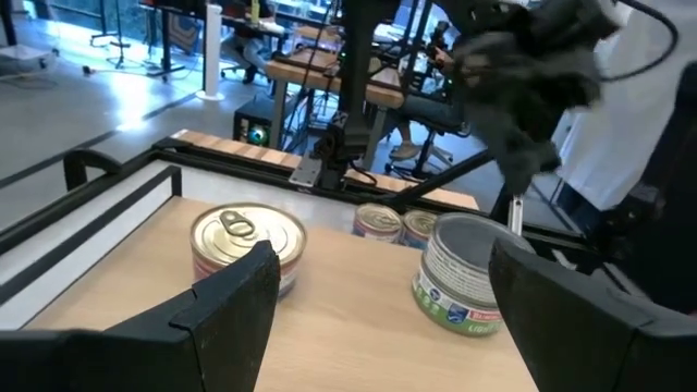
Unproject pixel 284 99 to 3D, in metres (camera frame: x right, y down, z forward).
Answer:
(-0.393, -0.584, 2.057)

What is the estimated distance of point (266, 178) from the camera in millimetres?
742

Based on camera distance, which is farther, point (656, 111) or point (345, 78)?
point (656, 111)

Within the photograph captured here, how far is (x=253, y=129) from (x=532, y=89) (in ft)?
7.279

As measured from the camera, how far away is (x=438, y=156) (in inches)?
139.57

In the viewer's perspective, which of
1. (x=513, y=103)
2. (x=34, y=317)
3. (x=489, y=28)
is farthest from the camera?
(x=489, y=28)

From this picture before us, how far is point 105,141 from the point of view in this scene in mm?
2604

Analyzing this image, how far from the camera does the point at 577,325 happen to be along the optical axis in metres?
0.069

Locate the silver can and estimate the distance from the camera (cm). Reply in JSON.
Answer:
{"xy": [463, 271], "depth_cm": 25.8}

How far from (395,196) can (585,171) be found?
8.806 ft

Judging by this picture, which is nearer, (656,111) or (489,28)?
(489,28)

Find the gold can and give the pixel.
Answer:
[249,245]

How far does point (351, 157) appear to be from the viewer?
0.706 meters

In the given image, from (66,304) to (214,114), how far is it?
3636 mm

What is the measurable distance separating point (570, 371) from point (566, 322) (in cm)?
1.0

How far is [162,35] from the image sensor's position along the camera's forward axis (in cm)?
439.1

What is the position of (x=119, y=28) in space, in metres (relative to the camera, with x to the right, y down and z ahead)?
(-2.988, -2.192, 4.472)

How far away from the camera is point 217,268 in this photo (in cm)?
23.9

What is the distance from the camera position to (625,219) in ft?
2.334
